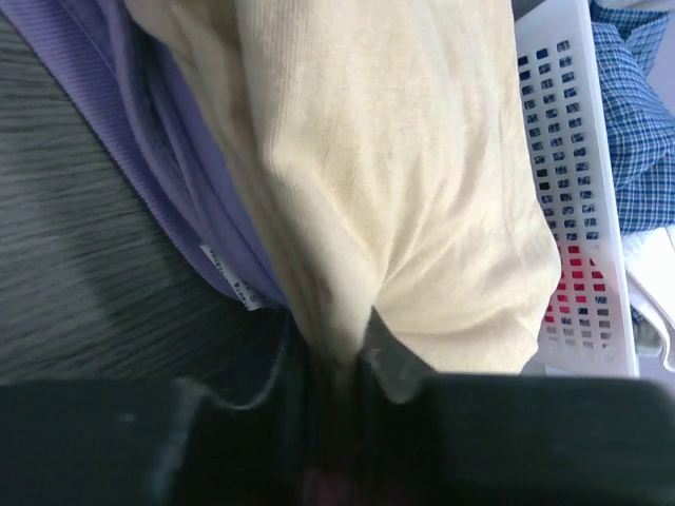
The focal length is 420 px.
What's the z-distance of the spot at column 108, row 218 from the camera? 0.109 meters
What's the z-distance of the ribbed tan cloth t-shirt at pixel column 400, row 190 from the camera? 0.134 meters
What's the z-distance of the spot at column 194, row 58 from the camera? 0.098 meters
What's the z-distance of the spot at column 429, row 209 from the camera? 0.152 meters
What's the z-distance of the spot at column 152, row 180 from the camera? 0.117 meters
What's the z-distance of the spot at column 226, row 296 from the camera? 0.136 meters
